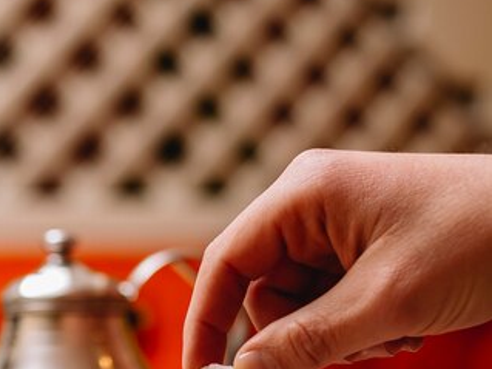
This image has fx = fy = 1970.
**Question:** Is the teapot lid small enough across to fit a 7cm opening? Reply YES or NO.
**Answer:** YES

